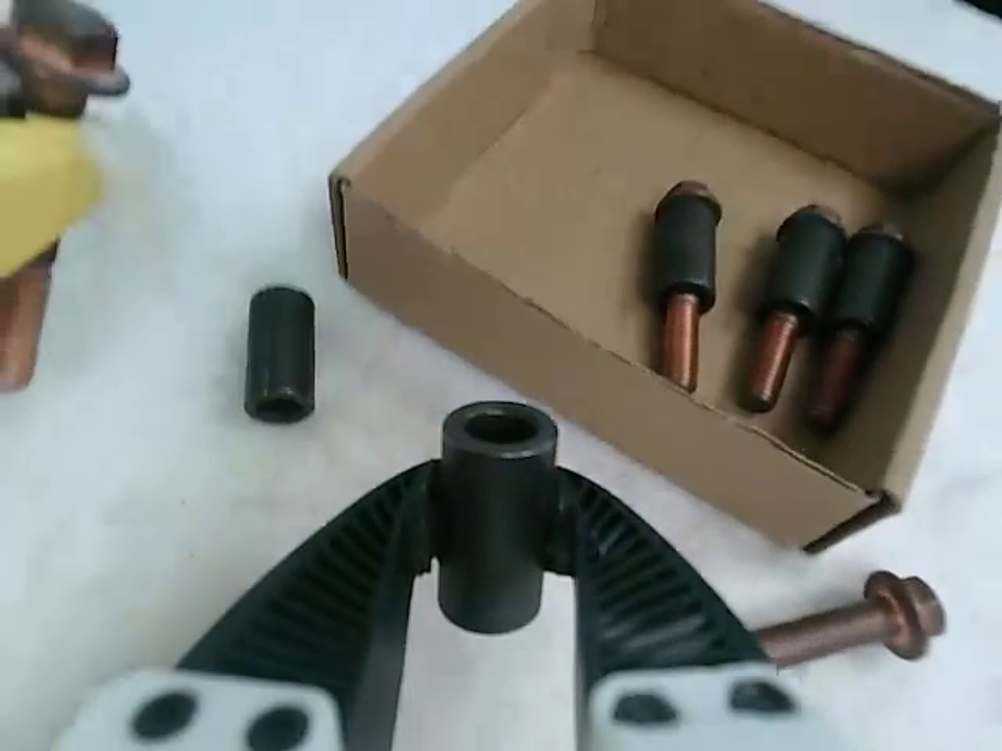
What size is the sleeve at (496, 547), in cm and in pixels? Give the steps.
True span: about 4.1 cm
Edge pixels: (495, 634), (500, 403)
Apparent span = sqrt((500 - 495)^2 + (634 - 403)^2) = 231 px
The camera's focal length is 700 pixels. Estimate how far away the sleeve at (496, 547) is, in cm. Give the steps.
Distance = focal length * true span / apparent span = 700 * 4.1 / 231 = 12.4 cm
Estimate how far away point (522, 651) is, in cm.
16.9
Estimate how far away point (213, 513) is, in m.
0.178
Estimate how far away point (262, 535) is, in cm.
17.7
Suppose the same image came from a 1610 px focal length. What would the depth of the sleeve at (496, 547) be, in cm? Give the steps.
Distance = focal length * true span / apparent span = 1610 * 4.1 / 231 = 28.6 cm
